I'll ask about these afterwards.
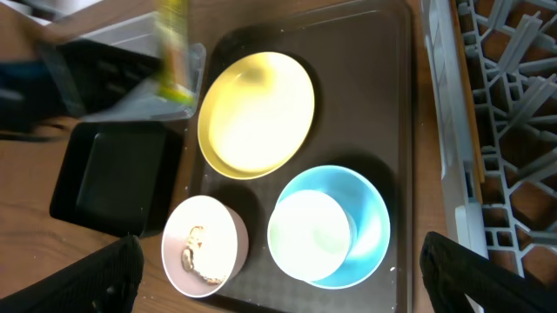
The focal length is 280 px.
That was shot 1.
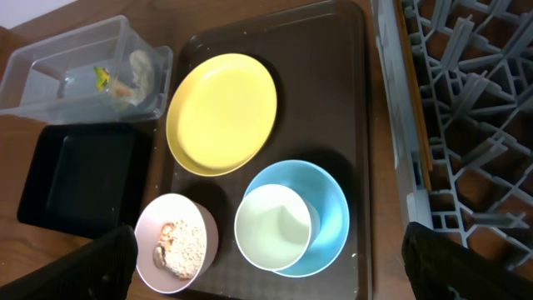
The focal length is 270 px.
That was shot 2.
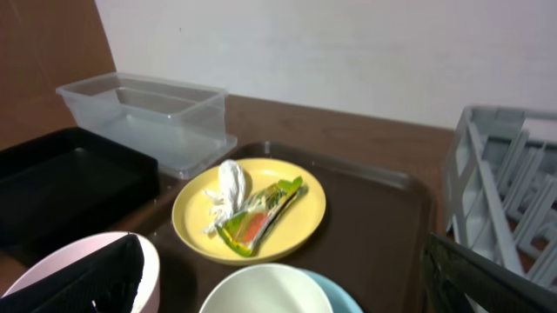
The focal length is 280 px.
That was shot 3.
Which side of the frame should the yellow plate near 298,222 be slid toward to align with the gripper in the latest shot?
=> left
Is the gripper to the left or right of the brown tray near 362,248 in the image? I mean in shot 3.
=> left
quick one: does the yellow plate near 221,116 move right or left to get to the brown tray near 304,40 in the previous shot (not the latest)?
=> right
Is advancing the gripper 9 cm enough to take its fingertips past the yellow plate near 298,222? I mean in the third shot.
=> no
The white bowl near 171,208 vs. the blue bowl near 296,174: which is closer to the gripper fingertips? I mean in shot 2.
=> the blue bowl
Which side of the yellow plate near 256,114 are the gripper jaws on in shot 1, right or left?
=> right
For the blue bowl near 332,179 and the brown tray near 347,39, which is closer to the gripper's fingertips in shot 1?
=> the blue bowl
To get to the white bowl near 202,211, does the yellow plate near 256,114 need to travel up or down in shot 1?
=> down
